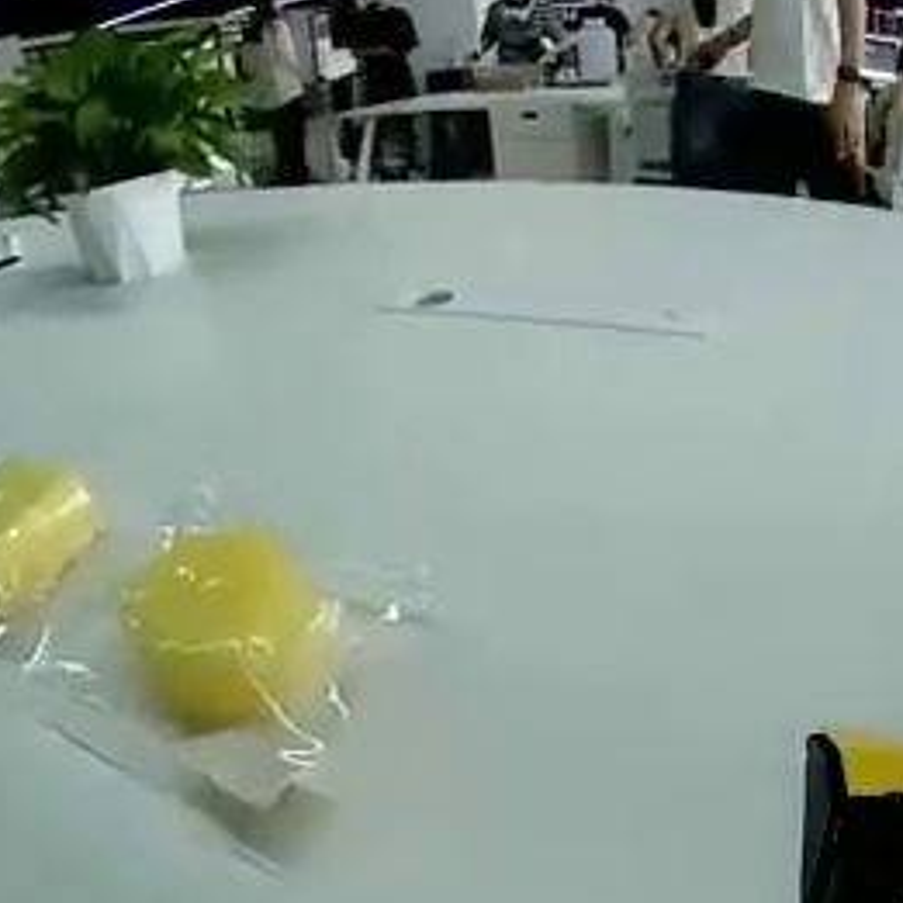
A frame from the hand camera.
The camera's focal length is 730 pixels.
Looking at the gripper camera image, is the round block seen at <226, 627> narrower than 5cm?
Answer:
No
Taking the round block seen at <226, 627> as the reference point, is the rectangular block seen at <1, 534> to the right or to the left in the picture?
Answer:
Left
